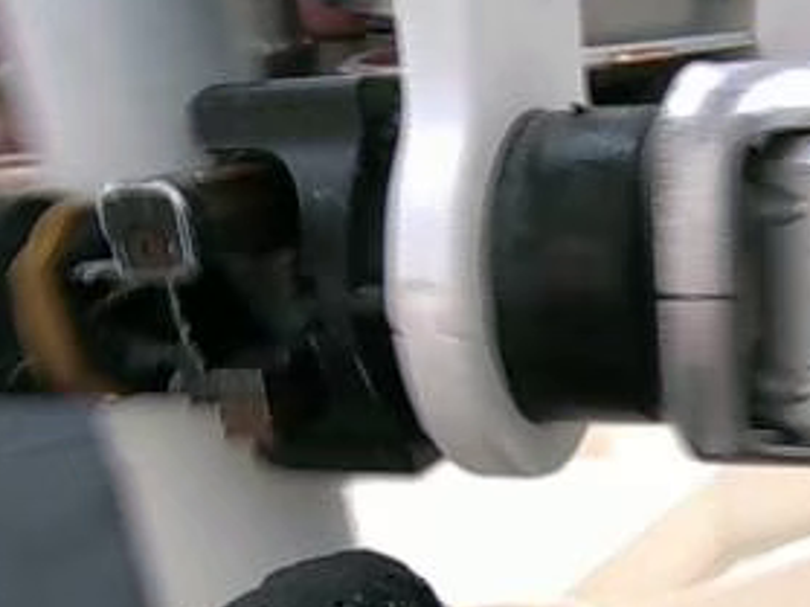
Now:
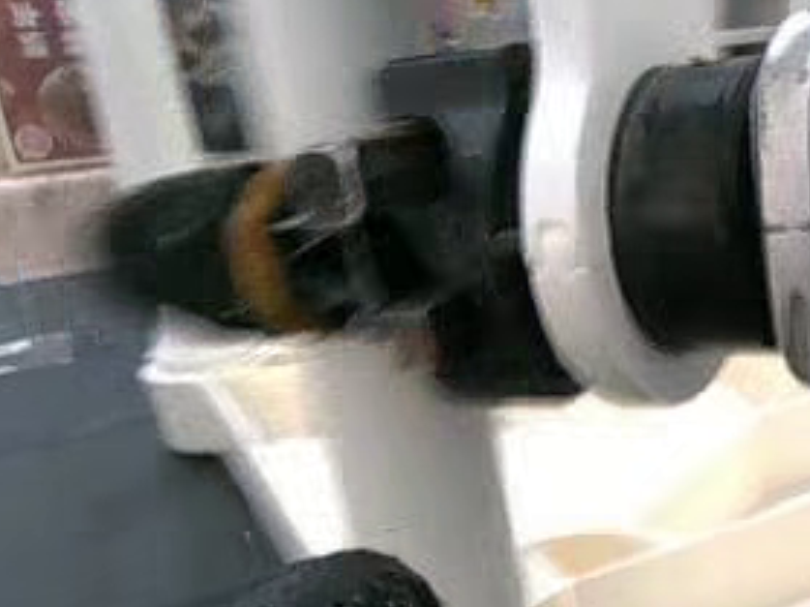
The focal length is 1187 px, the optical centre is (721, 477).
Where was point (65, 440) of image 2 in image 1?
out of view
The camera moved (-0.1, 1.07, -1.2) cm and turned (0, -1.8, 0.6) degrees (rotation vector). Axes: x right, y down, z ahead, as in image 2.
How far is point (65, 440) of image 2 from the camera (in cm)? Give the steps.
Match in image 1: out of view, so can't triangulate
Depth: about 53.5 cm
